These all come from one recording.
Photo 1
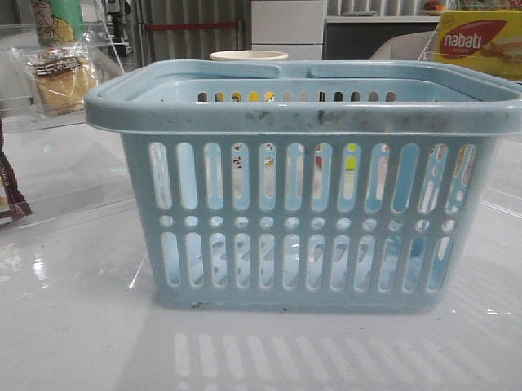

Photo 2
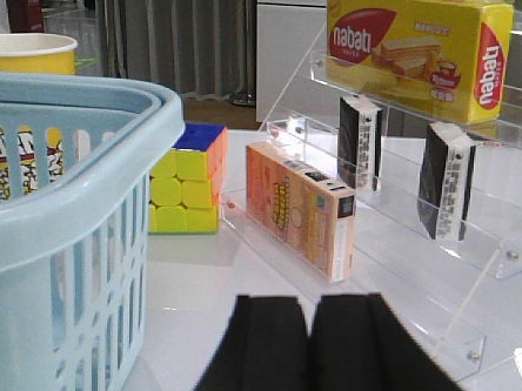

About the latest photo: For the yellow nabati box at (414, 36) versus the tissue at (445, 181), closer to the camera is the tissue.
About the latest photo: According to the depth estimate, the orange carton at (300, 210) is 514 mm from the camera.
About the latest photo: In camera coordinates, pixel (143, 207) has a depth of 356 mm.
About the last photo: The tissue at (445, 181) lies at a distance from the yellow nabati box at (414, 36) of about 140 mm.
